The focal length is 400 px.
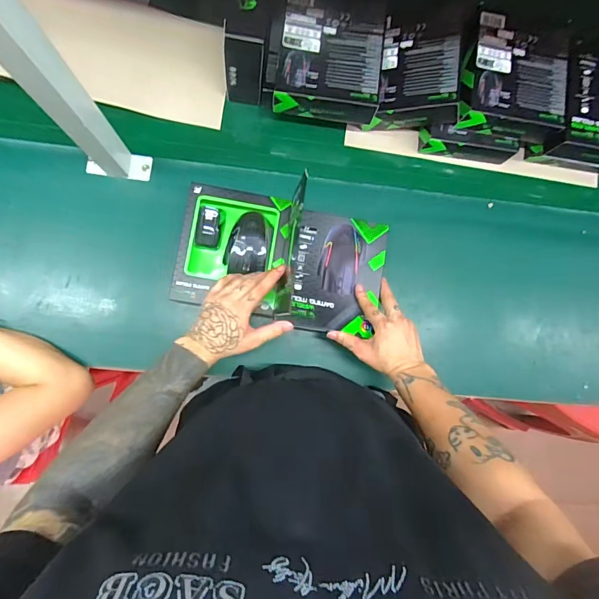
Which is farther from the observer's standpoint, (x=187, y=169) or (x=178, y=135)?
(x=178, y=135)

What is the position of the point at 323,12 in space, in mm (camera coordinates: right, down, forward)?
(36, -427, 582)

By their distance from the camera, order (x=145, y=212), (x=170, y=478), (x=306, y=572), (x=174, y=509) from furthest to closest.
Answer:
(x=145, y=212) > (x=170, y=478) > (x=174, y=509) > (x=306, y=572)

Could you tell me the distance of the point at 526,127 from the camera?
0.630 m

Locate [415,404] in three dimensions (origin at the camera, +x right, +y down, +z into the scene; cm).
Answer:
(14.8, 13.4, 51.2)

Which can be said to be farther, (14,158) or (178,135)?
(178,135)

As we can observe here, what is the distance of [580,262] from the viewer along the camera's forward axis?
68.8 centimetres

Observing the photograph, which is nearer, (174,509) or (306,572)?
(306,572)

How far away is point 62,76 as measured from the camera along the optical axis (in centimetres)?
40.8

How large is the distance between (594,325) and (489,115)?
1.326 ft

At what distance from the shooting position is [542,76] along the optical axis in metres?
0.609

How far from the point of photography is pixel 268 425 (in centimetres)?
37.4

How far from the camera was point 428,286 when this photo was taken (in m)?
0.674

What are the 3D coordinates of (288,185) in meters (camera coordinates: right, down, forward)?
(-0.019, -0.192, 0.660)

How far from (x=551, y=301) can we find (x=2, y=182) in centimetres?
92.1

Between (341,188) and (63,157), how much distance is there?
448 millimetres

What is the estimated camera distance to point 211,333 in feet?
1.689

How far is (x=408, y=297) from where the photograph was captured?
0.673 m

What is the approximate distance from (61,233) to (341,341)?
0.467 meters

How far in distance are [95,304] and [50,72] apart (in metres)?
0.348

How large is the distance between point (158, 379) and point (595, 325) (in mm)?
719

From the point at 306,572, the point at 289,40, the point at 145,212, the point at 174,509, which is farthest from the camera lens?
the point at 145,212

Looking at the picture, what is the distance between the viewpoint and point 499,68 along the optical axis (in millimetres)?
603
